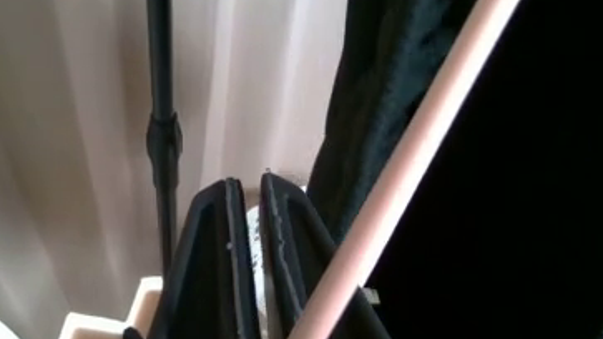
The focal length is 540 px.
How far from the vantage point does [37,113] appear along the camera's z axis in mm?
691

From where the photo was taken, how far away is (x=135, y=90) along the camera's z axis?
0.824 meters

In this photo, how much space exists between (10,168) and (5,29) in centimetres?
24.0

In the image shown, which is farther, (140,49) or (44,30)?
(140,49)

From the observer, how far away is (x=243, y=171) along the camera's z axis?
115.4cm

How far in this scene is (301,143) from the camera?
4.054ft

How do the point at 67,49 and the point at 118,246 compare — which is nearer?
the point at 67,49

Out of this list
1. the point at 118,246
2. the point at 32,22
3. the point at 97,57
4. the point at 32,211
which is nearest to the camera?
the point at 32,22

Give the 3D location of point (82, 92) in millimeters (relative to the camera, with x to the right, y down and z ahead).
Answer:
(-295, -107, 708)

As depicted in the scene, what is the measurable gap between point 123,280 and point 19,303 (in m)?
0.235

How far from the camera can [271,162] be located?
47.49 inches

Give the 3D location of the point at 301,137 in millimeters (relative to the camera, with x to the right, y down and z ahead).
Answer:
(-2, -70, 1212)

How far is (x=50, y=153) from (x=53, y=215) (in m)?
0.151

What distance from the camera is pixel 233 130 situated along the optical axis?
1031 millimetres

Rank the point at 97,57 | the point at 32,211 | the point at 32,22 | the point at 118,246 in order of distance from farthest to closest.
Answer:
the point at 118,246
the point at 32,211
the point at 97,57
the point at 32,22

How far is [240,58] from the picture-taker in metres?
0.907

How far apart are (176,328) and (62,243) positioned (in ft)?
3.038

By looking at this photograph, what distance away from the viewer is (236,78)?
93.6 cm

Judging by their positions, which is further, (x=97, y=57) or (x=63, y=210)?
(x=63, y=210)

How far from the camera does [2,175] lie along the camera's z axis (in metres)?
0.737

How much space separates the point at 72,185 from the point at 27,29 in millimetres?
284

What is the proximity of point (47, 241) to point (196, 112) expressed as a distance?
35.3 cm

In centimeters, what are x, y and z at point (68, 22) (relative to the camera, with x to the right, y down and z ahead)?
(-27.7, -17.8, 62.9)
